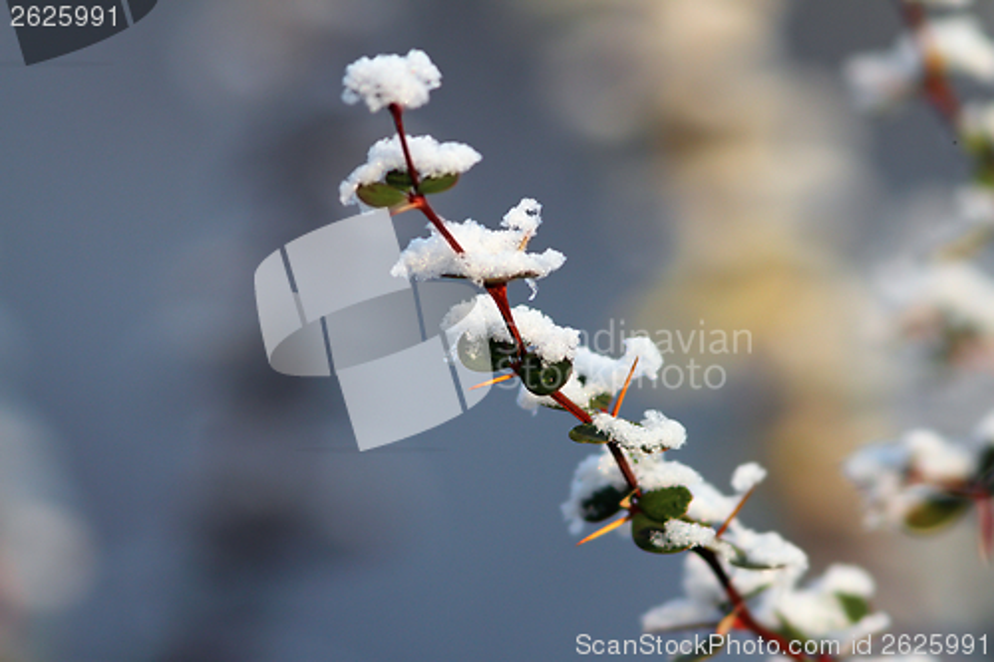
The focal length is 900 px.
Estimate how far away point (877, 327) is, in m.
0.128
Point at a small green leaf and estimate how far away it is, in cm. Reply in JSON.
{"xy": [653, 535], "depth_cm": 17.3}
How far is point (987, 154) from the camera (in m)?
0.136
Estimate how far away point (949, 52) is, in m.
0.141
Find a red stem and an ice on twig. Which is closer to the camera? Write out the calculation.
Red stem: at (569, 402), depth ≈ 16.7 cm
Ice on twig: at (390, 80), depth ≈ 14.2 cm
Compare the depths: 14.2 < 16.7
Closer to the camera: ice on twig
